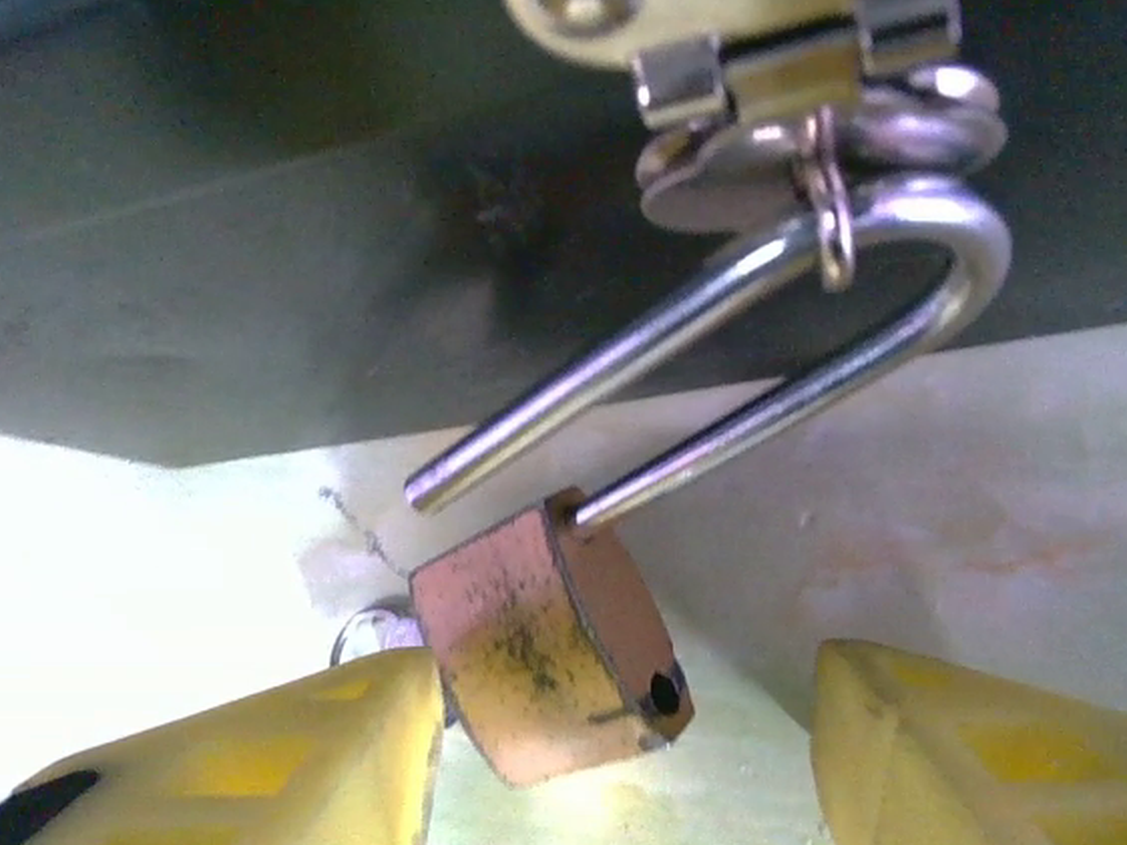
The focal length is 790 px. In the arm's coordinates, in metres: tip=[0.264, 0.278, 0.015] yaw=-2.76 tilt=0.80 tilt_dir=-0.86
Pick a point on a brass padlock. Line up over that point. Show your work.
Brass padlock: at (549, 655)
Where the gripper would land: (629, 680)
Gap right in the picture ≈ -0.004 m
Gap up in the picture ≈ 0.003 m
Picture right, in the arm's axes = (cos(yaw), sin(yaw)) = (cos(-2.76), sin(-2.76)) = (-0.928, -0.372)
Picture up, in the arm's axes = (-sin(yaw), cos(yaw)) = (0.372, -0.928)
Move = gap right × picture right + gap up × picture up = -0.004 × (-0.928, -0.372) + 0.003 × (0.372, -0.928) = (0.005, -0.001) m
Target = tip + move = (0.264, 0.278) + (0.005, -0.001) = (0.269, 0.277) m
Length of the move = √(0.005² + (-0.001)²) = 0.005 m
Lined up already (within 0.02 m)? 0.005 < 0.02, so yes
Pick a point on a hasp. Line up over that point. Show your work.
Hasp: at (790, 63)
Where the gripper would land: (629, 680)
Gap right in the picture ≈ 0.030 m
Gap up in the picture ≈ 0.033 m
Picture right, in the arm's axes = (cos(yaw), sin(yaw)) = (cos(-2.76), sin(-2.76)) = (-0.928, -0.372)
Picture up, in the arm's axes = (-sin(yaw), cos(yaw)) = (0.372, -0.928)
Move = gap right × picture right + gap up × picture up = 0.030 × (-0.928, -0.372) + 0.033 × (0.372, -0.928) = (-0.016, -0.042) m
Target = tip + move = (0.264, 0.278) + (-0.016, -0.042) = (0.248, 0.236) m
Length of the move = √((-0.016)² + (-0.042)²) = 0.045 m
Lined up already (within 0.02 m)? 0.045 ≥ 0.02, so no
